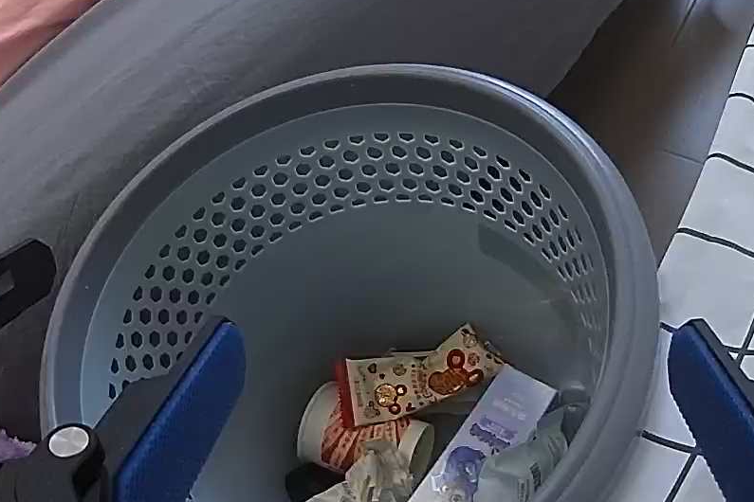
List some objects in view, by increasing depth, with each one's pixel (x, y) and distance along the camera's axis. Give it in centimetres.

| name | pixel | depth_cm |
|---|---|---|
| paper cup | [323, 439] | 36.2 |
| red snack wrapper | [386, 388] | 38.1 |

